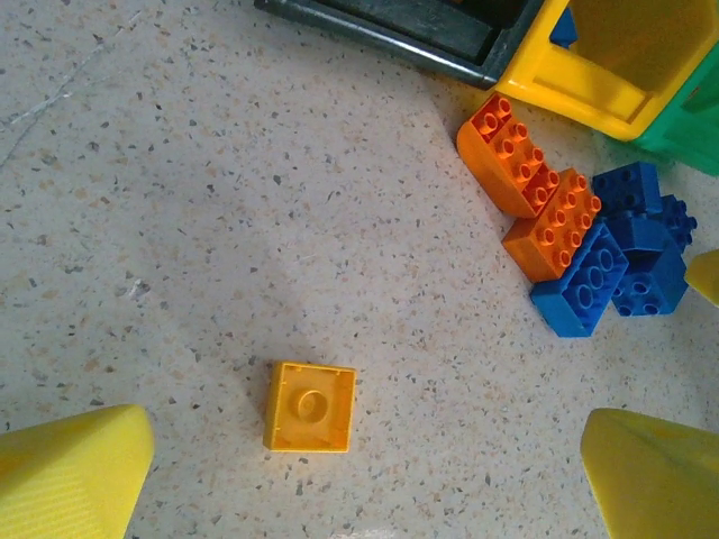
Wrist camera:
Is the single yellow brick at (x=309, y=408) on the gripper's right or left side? Left
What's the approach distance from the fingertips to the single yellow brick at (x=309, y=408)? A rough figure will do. 6 centimeters
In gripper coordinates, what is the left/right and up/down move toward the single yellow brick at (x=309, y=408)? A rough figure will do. 2 centimeters to the left, then 5 centimeters down
